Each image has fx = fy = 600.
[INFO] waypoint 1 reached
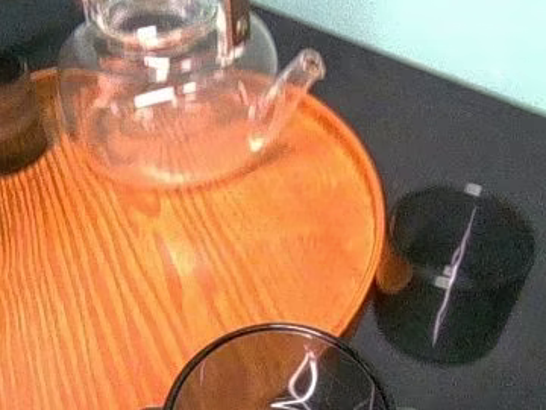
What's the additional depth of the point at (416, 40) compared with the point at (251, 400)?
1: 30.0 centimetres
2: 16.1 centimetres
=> 1
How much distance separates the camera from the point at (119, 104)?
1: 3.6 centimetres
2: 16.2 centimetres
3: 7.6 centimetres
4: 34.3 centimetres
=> 4
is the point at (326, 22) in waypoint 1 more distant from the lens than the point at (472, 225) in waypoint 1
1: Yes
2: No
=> 1
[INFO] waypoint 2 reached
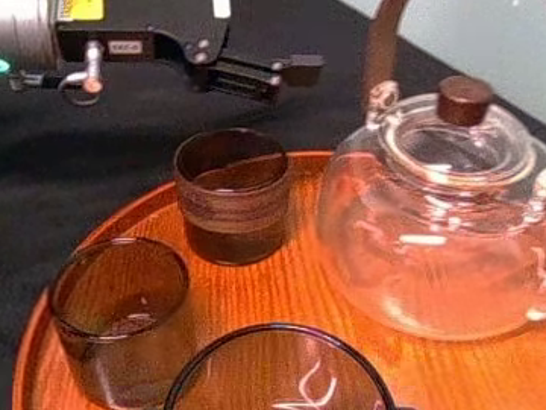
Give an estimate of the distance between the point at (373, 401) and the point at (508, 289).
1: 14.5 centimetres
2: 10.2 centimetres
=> 1
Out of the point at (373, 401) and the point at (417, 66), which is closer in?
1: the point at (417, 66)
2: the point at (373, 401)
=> 2
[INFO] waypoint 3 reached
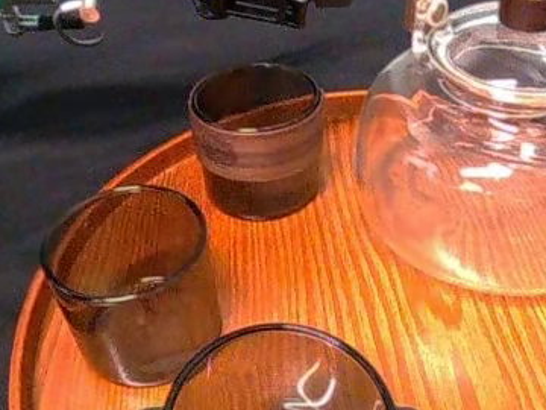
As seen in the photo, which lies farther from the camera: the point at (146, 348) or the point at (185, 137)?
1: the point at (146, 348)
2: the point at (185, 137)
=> 2
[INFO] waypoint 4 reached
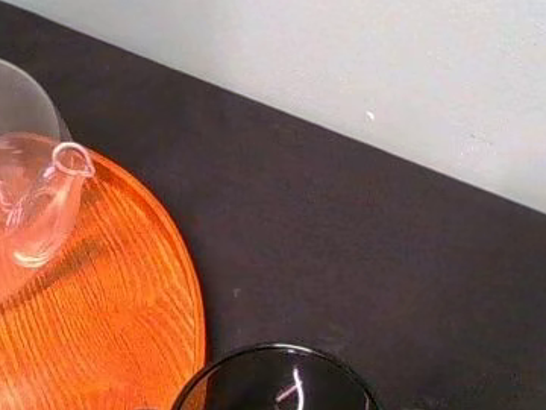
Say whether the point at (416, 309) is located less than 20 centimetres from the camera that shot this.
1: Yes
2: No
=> 2
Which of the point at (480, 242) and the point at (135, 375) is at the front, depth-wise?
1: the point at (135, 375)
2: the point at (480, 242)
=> 1
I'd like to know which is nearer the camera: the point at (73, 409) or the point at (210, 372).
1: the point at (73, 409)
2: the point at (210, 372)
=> 2
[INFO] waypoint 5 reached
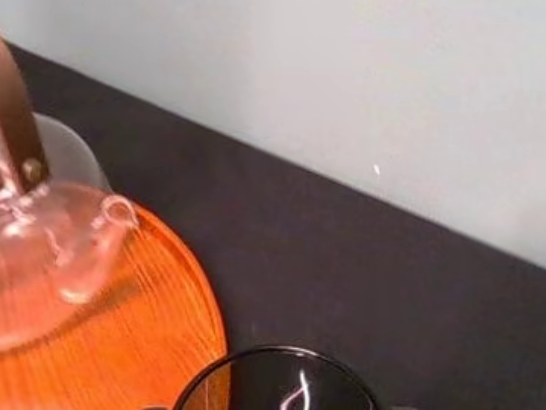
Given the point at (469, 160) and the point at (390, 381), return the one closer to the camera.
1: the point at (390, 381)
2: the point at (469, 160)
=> 1
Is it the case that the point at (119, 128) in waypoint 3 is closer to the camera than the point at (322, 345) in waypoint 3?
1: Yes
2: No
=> 2
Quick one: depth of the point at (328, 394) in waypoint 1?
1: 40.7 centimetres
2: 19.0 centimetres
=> 2
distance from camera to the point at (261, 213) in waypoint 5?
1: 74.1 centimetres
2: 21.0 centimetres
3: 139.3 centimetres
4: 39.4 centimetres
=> 4
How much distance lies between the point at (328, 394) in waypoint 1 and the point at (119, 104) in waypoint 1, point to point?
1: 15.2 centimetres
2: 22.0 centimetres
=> 2
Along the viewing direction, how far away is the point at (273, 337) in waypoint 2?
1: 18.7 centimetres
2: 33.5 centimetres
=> 1
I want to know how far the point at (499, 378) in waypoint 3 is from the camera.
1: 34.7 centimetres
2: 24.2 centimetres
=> 2
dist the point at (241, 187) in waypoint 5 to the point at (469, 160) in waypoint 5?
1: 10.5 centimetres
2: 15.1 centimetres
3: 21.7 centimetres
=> 2
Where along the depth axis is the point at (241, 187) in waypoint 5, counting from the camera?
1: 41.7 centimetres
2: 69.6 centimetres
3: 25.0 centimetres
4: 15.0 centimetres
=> 1
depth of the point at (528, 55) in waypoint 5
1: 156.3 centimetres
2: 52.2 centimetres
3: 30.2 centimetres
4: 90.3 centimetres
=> 3
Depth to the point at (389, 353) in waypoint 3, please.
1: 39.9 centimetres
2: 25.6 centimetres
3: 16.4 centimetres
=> 2
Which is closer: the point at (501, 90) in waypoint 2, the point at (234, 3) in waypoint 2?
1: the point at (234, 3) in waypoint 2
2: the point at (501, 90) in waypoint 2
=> 2
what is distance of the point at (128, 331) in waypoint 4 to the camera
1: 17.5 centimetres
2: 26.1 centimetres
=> 2
